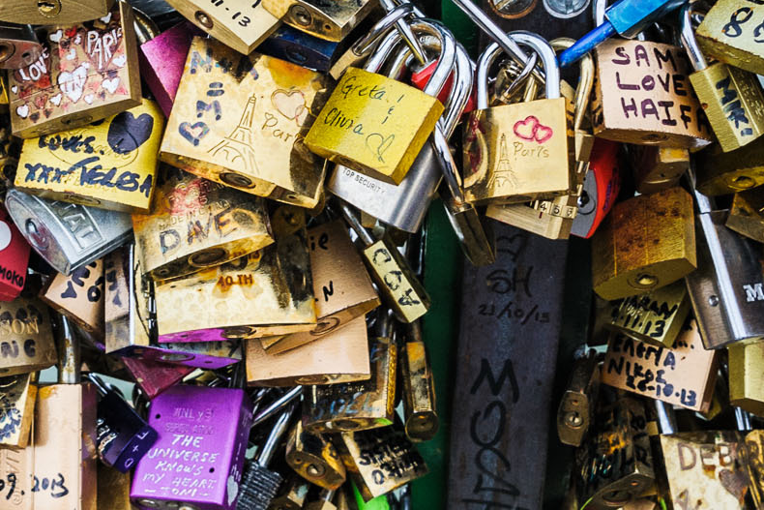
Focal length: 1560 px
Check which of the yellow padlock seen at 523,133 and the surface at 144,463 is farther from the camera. surface at 144,463
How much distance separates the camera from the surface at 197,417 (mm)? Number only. 570
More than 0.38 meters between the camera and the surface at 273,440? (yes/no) Yes
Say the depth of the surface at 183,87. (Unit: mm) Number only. 508
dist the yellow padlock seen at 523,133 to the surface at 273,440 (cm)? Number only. 16.2
